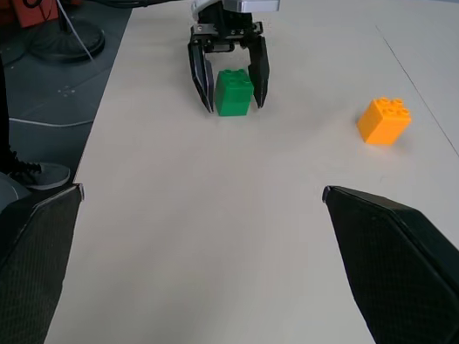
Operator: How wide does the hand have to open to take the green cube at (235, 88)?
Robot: 37mm.
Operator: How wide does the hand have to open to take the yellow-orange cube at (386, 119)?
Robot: 53mm.
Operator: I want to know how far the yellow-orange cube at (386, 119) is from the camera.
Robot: 325mm.
